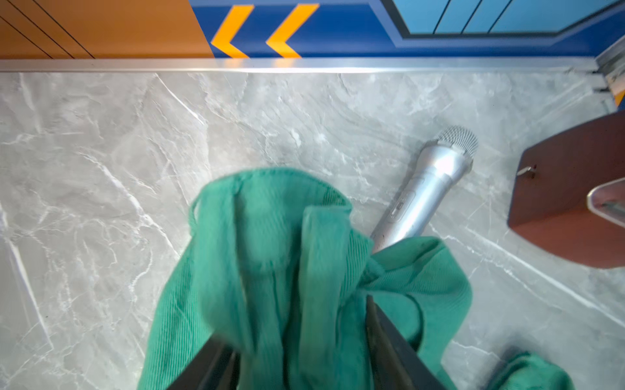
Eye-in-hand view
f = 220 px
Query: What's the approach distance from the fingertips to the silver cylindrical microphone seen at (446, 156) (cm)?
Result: approximately 14.5 centimeters
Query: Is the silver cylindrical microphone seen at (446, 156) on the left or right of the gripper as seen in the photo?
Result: right
